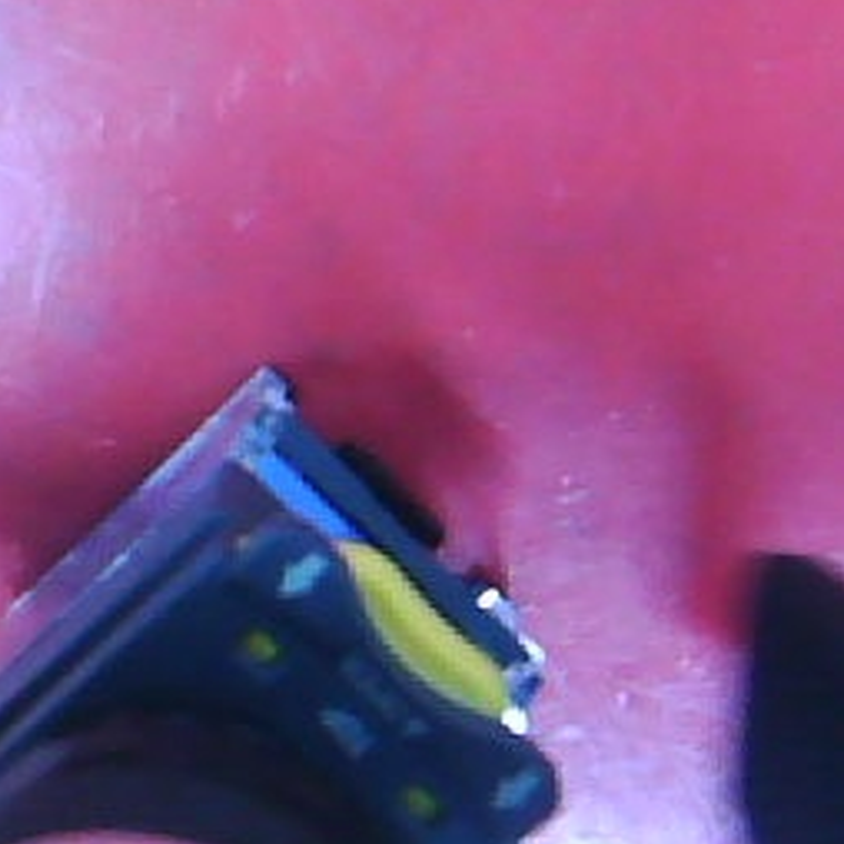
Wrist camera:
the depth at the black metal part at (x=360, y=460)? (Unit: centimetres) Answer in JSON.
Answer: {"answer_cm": 13.8}
